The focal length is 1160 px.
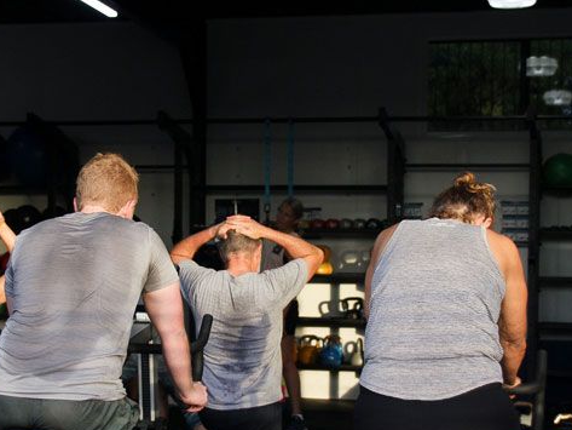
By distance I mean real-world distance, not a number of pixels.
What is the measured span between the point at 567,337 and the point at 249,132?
3082mm

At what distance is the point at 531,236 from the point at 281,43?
8.88 ft

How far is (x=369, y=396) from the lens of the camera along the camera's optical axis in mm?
2799

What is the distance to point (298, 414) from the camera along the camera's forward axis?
7.89m

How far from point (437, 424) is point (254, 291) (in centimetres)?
157

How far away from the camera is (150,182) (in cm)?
996

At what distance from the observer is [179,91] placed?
9956 millimetres

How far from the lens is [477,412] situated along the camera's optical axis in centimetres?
273

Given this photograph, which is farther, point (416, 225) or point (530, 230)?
point (530, 230)

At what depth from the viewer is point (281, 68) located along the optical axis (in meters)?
9.84

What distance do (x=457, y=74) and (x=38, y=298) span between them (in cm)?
718

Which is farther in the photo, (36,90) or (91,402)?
(36,90)

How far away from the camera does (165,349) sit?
121 inches

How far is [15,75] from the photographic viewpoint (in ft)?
33.4

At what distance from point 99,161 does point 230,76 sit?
22.2 ft

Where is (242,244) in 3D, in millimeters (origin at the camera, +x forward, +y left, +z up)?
(4274, 161, -107)

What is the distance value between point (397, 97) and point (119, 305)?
22.8 feet

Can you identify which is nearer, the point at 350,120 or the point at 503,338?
the point at 503,338

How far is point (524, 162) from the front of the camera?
942 cm

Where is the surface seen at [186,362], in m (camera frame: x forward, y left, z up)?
(3.09, 0.27, -0.39)

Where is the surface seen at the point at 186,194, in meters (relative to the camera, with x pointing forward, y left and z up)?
(9.86, 0.84, 0.18)
